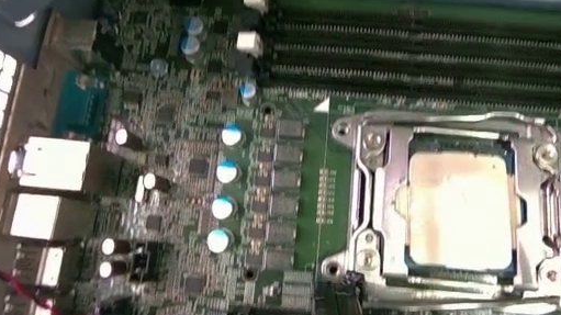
**Question:** What's the actual width across the cpu? I need it in cm.
**Answer:** 4.8

**Question:** What's the z-distance of the socket from the camera? I need it in cm.
**Answer:** 16.5

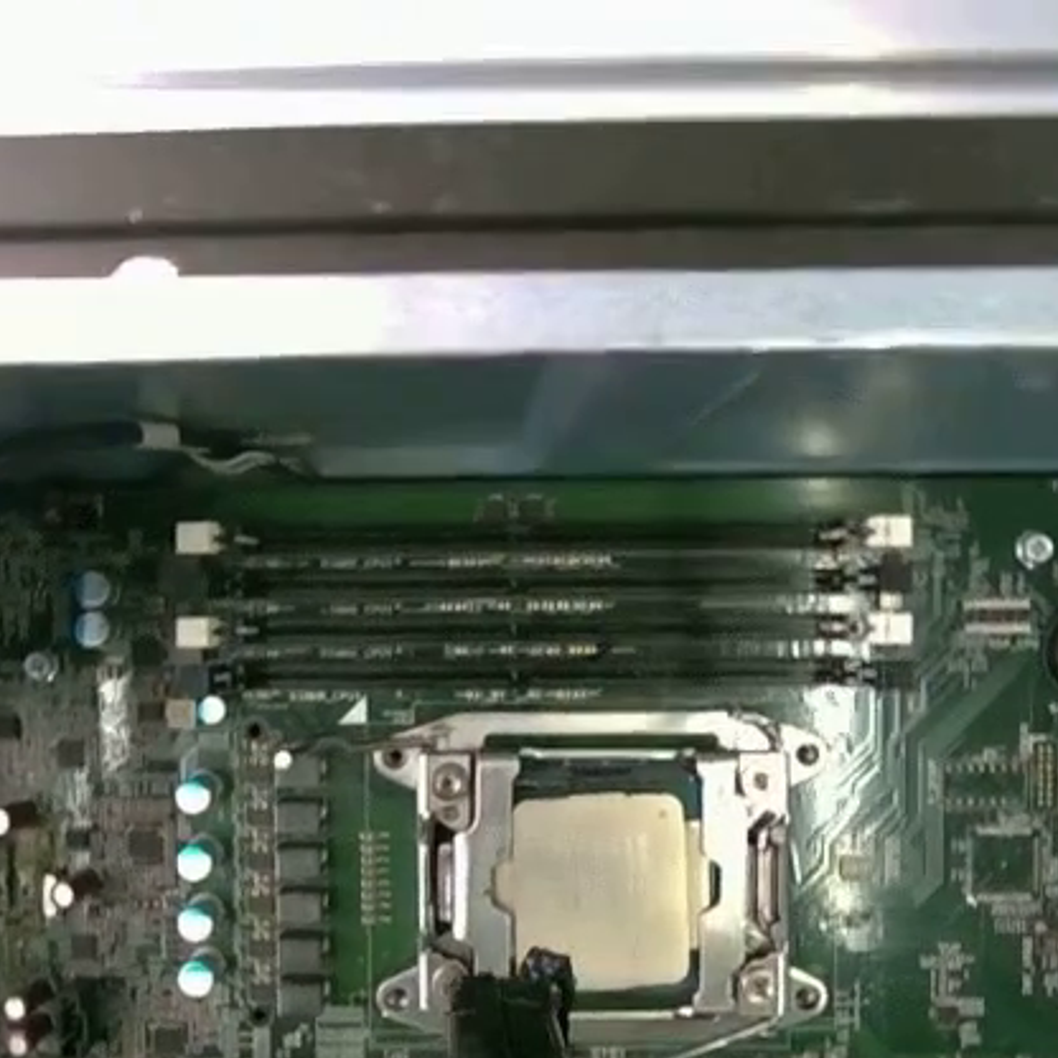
**Question:** What's the z-distance of the cpu from the camera? I need it in cm.
**Answer:** 22.4

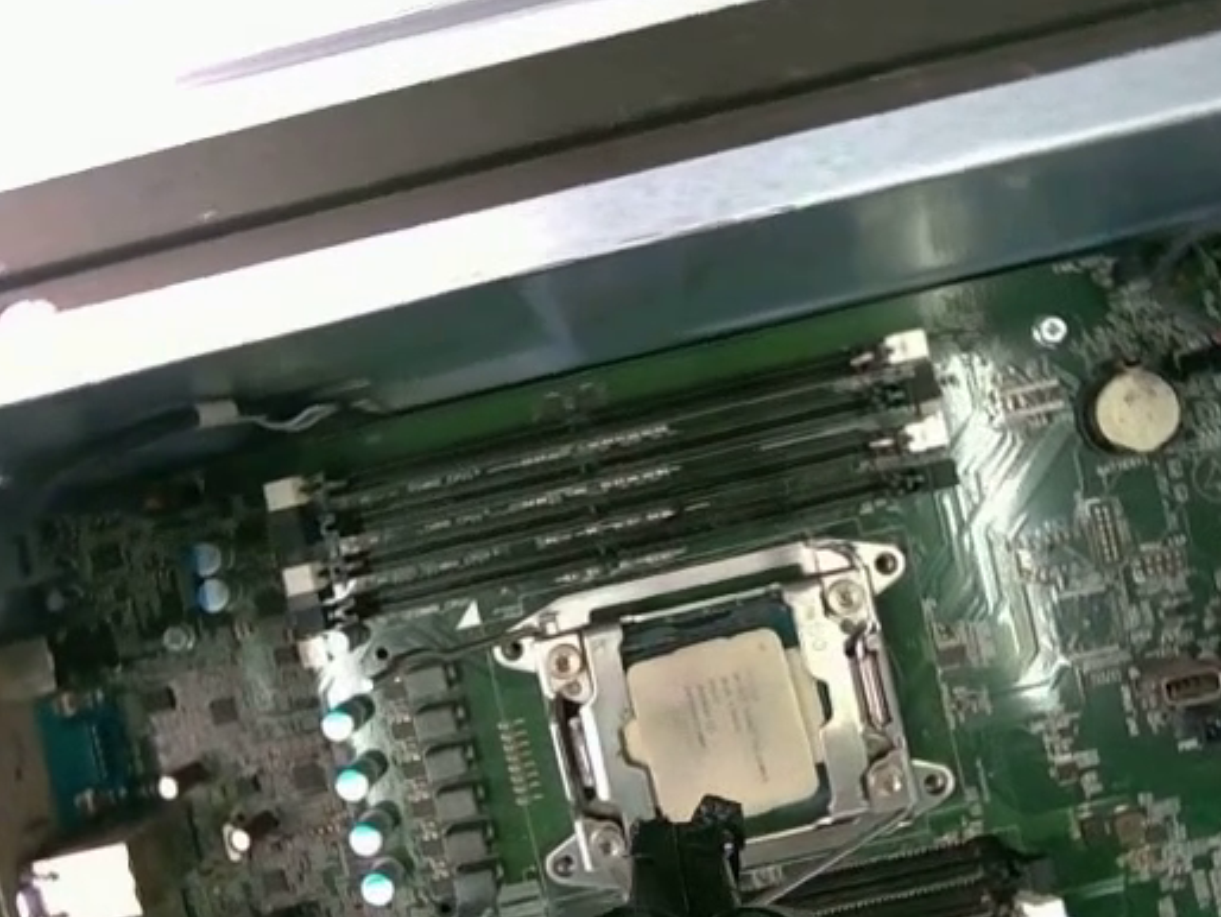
**Question:** What's the z-distance of the round coin battery from the camera? I need it in cm.
**Answer:** 22.6

